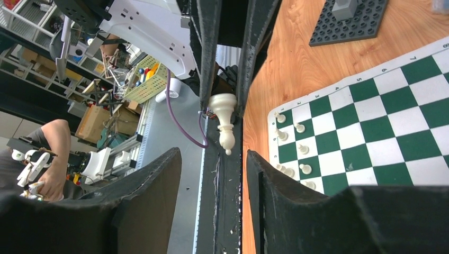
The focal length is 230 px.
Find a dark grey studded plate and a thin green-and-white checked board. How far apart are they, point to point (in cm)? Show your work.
Dark grey studded plate: at (357, 28), depth: about 42.0 cm
Thin green-and-white checked board: at (375, 118), depth: about 34.3 cm
Gap across the image: about 17.2 cm
Depth gap = 42.0 - 34.3 = 7.7 cm
Total distance = sqrt(gap across the image^2 + depth gap^2) = sqrt(17.2^2 + 7.7^2) = 18.8 cm
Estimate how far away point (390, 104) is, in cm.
33.6
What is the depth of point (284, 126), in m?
0.46
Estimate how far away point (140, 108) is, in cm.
319.1
